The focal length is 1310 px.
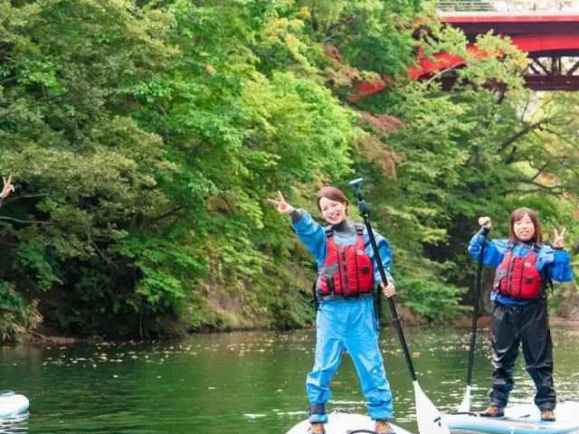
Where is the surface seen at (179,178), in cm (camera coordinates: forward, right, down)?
(2861, -240, -84)

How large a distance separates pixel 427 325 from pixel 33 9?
73.3 feet

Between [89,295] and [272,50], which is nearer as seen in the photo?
[89,295]

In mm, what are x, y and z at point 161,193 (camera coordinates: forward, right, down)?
(27071, -2643, -495)

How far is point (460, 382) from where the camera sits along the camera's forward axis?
55.0 feet

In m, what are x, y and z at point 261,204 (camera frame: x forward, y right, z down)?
(32.12, -0.68, -0.30)

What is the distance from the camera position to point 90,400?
1366 cm

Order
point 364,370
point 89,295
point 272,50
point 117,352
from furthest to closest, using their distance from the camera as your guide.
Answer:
point 272,50
point 89,295
point 117,352
point 364,370

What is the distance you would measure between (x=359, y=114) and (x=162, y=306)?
12.3m

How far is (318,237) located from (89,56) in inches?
746

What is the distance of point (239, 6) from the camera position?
95.7 ft

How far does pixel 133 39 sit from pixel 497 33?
1227 inches

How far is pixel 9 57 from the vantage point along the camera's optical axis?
26.2m

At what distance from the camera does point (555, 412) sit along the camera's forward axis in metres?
11.3

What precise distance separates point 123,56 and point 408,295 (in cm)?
1757

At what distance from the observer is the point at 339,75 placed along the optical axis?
39.9 m

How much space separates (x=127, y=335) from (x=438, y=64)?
69.3 feet

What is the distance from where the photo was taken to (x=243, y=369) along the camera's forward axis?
19040mm

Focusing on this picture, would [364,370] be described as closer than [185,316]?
Yes

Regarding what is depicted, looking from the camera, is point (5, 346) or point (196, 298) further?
point (196, 298)

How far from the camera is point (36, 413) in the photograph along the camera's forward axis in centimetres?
1226

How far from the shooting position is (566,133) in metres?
50.4

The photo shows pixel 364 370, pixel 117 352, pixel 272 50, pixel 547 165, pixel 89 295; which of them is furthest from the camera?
pixel 547 165
